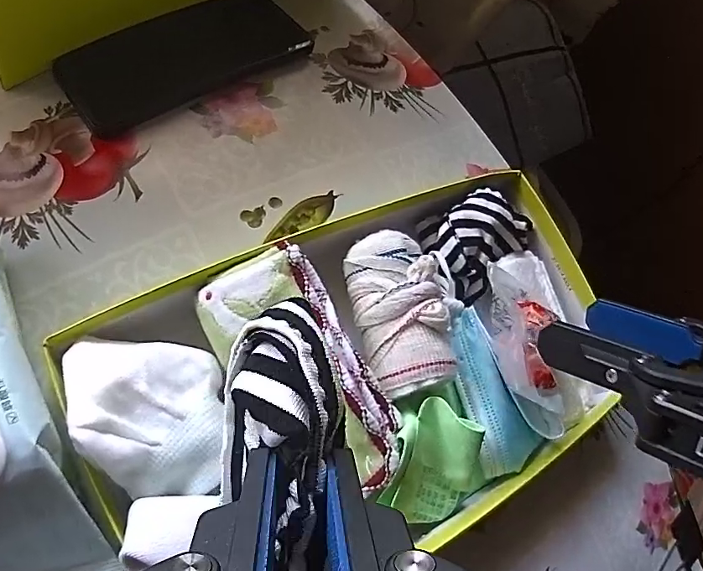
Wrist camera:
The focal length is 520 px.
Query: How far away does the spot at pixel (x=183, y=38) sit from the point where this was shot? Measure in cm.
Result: 29.6
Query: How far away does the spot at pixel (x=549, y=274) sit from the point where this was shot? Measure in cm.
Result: 31.3
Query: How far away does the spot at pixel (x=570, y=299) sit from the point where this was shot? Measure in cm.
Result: 30.4
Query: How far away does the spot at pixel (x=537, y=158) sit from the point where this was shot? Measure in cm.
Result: 68.2
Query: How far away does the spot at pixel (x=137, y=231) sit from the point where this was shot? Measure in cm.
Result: 24.8
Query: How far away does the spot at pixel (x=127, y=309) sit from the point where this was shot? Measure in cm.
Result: 20.3
